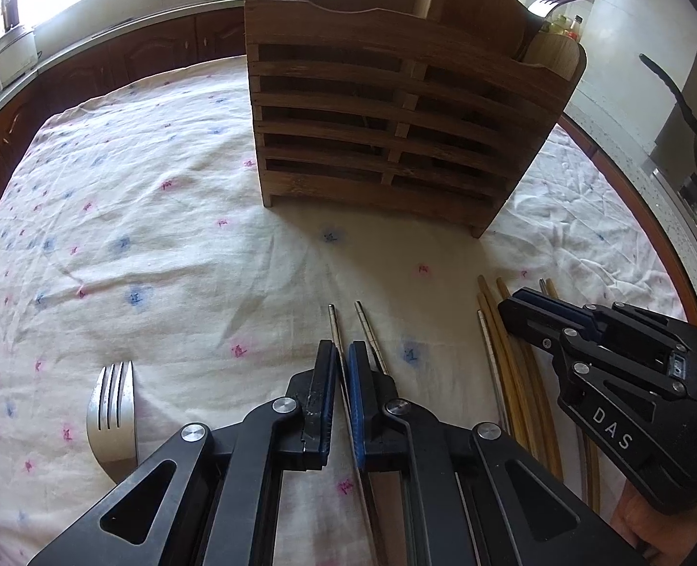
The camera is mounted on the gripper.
ok so the floral tablecloth near (x=160, y=247) and the fork near (x=112, y=415), which one is further away from the camera in this shot
=> floral tablecloth
how far away is the slatted wooden utensil holder near (x=391, y=119) from the camera in this shot
Use metres. Just the number.
=> 0.117
What distance separates the spot at (x=125, y=279) from the camera? Use metres. Just the number.
=> 0.127
Judging from the image, how far is the fork near (x=112, y=415) from the spot at (x=409, y=150)? Use metres. Just the number.
=> 0.181
How far away from the viewer does the spot at (x=537, y=458) sit? Use metres. Just the number.
=> 0.107
How far into the scene is the spot at (x=472, y=399), counting from the camera? Use metres. Just the number.
=> 0.124
Given the spot at (x=395, y=233) and the spot at (x=482, y=361), return the one farther from the camera.
=> spot at (x=395, y=233)
What's the z-distance of the spot at (x=514, y=68) from the camera? Use metres. Just the number.
=> 0.085
